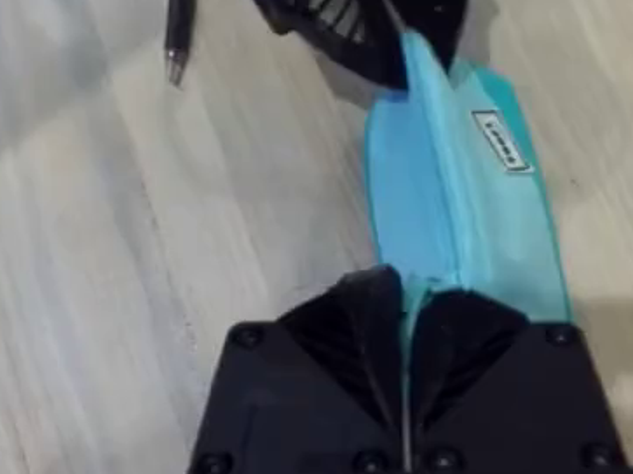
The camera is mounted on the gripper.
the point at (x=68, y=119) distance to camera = 37.3 centimeters
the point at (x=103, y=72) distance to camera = 37.0 centimeters
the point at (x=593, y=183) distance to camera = 29.6 centimeters
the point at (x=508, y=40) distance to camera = 31.3 centimeters
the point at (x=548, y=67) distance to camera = 30.6 centimeters
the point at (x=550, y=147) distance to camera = 30.3 centimeters
